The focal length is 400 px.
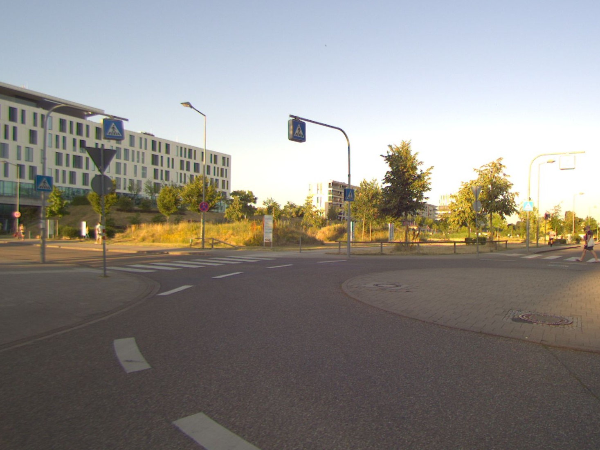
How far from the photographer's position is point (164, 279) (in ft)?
40.2

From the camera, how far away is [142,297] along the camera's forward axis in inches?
371

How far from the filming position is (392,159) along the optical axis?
25.2 m

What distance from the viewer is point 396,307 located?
7.48 metres

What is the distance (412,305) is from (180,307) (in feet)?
14.5

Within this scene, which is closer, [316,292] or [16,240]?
[316,292]

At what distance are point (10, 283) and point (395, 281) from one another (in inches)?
390

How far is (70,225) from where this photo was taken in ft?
218

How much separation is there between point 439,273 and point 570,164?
55.3ft

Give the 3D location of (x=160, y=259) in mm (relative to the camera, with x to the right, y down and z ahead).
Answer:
(-6391, 1524, 19180)

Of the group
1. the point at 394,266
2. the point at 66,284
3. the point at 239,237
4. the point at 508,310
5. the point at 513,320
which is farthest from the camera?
the point at 239,237

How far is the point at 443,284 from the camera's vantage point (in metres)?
10.2

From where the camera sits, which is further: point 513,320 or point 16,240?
point 16,240

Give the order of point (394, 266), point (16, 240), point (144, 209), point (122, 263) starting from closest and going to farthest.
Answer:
point (394, 266), point (122, 263), point (16, 240), point (144, 209)

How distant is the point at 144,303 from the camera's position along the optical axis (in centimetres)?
849

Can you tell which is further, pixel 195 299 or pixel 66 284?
pixel 66 284

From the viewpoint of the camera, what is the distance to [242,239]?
105 feet

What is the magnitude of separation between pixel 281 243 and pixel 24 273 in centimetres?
2027

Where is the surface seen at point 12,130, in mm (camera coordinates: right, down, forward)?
(-55290, -17460, 83911)

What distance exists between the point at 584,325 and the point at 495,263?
10969 millimetres

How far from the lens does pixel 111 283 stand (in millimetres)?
11353

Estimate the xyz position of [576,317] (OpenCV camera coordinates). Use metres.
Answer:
(4.76, 1.53, 6.51)

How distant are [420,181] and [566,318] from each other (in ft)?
60.8
